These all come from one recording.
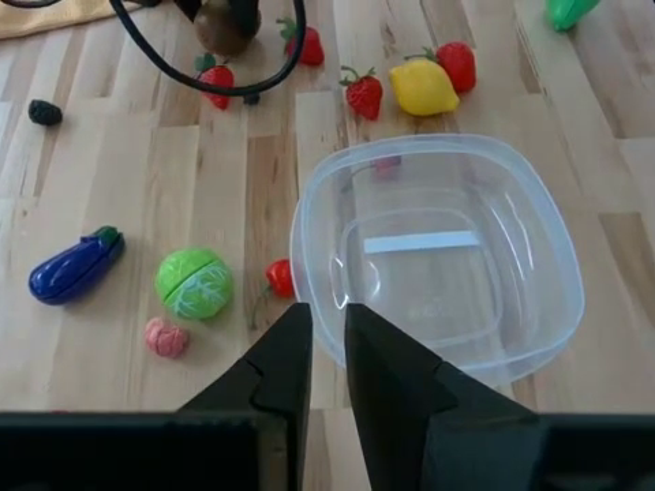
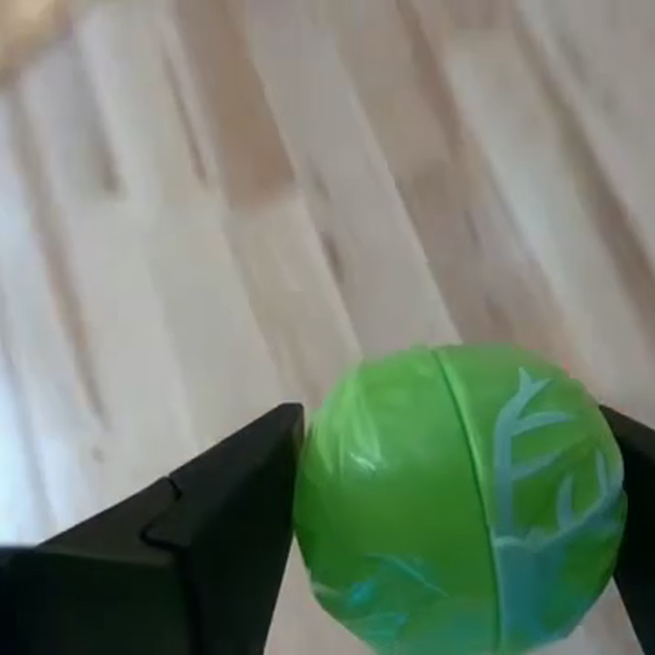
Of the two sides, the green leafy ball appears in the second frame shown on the right.
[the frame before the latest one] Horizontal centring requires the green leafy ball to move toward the right.
